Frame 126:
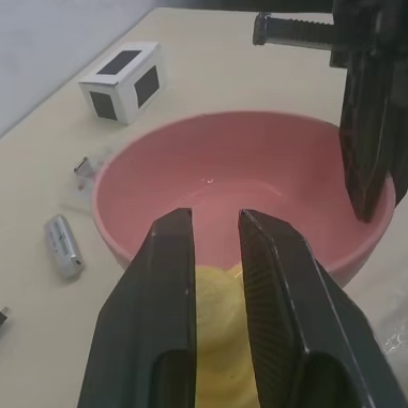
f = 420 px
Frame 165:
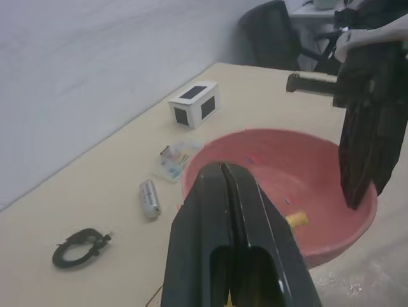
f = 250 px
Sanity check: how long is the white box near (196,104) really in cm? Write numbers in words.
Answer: Twelve centimetres
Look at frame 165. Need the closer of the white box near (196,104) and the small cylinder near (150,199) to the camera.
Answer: The small cylinder
